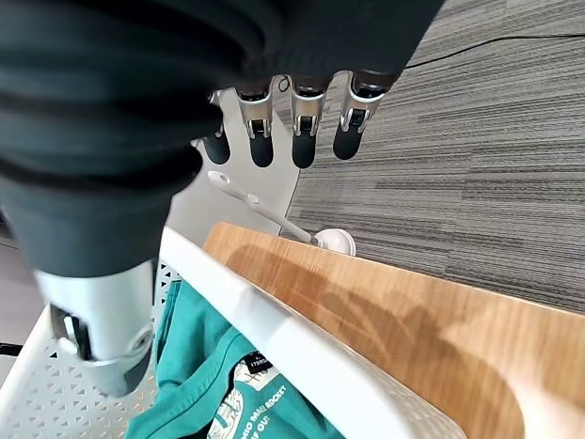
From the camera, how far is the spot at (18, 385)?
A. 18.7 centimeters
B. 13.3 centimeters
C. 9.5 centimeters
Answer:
A
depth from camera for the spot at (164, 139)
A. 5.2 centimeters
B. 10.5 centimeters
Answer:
A
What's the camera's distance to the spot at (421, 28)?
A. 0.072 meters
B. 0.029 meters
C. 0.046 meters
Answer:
A
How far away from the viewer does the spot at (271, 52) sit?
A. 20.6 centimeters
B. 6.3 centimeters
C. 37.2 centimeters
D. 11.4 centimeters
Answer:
B
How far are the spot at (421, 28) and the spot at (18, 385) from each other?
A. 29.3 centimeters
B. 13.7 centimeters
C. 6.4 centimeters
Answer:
A
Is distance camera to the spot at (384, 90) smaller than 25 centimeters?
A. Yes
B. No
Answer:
A
